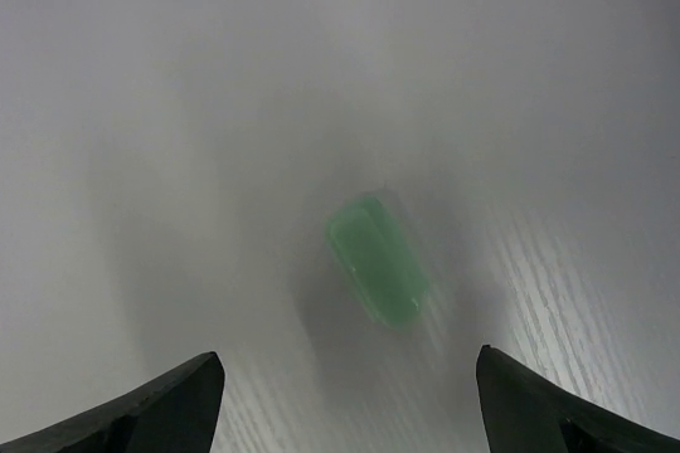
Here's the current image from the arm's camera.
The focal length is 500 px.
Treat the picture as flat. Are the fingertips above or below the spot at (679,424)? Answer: above
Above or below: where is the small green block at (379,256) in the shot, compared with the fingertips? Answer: above
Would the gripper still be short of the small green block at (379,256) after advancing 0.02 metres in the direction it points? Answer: yes
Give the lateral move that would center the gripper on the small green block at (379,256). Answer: 0.010 metres to the right
